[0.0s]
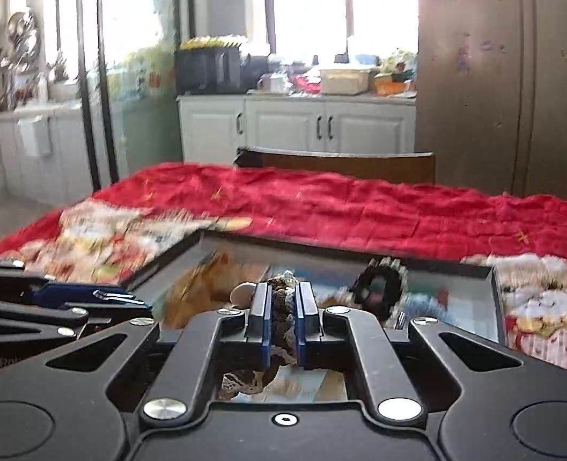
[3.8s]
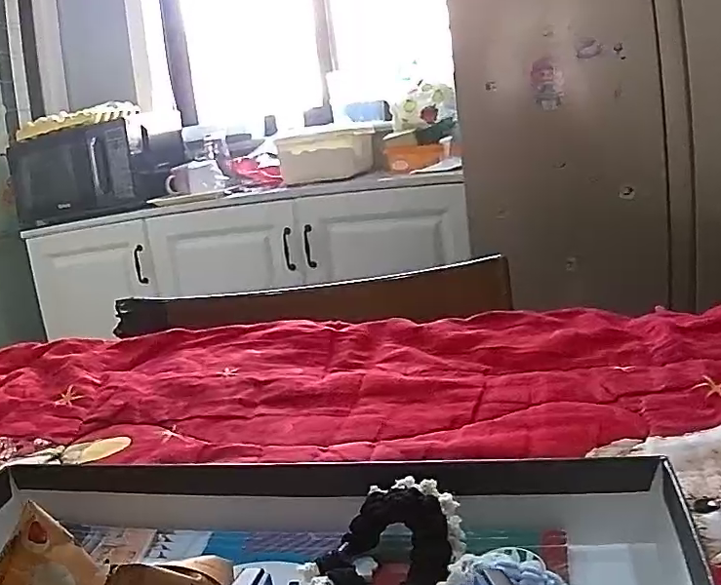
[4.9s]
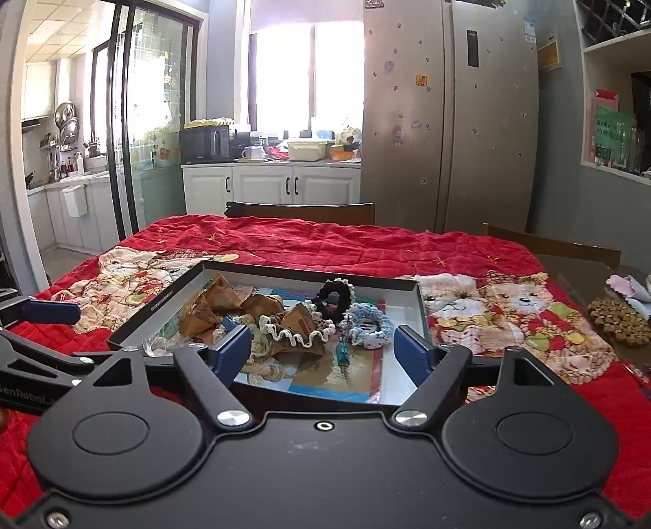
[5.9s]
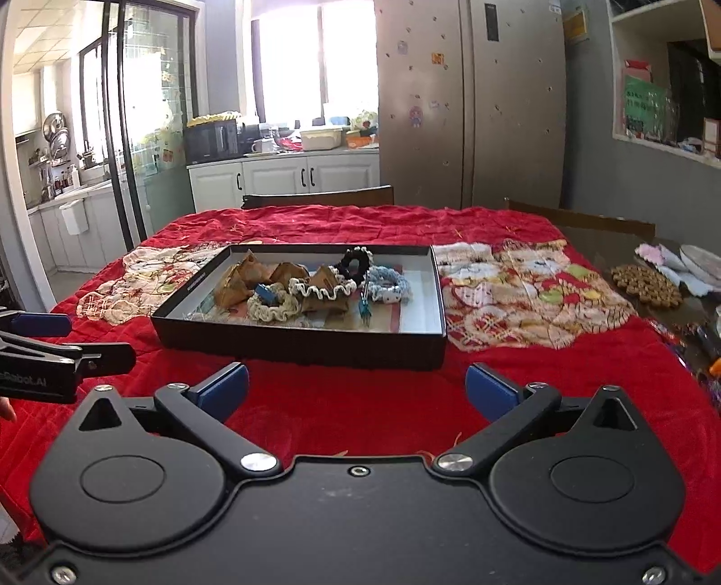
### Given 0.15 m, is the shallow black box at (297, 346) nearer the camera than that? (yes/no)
No.

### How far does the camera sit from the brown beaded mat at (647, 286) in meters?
It's roughly 0.42 m from the lens.

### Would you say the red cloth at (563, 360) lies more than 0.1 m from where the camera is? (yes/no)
Yes.

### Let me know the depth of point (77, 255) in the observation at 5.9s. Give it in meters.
Point (77, 255) in the observation at 5.9s sits about 2.37 m away.

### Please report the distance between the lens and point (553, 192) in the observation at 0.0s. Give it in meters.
The depth is 1.22 m.

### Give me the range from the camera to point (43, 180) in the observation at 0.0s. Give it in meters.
Looks like 2.76 m.

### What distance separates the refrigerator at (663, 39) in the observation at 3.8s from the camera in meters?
Approximately 1.23 m.

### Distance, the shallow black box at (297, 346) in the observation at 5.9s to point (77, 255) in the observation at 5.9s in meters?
Best guess: 3.34 m.

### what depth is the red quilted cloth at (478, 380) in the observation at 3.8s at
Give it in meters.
Its depth is about 0.47 m.

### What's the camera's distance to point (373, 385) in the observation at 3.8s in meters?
About 0.48 m from the camera.

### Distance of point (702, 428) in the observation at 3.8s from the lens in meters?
The camera is 0.36 m from point (702, 428) in the observation at 3.8s.

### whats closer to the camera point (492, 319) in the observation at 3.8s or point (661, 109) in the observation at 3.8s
It looks like point (492, 319) in the observation at 3.8s is nearer.

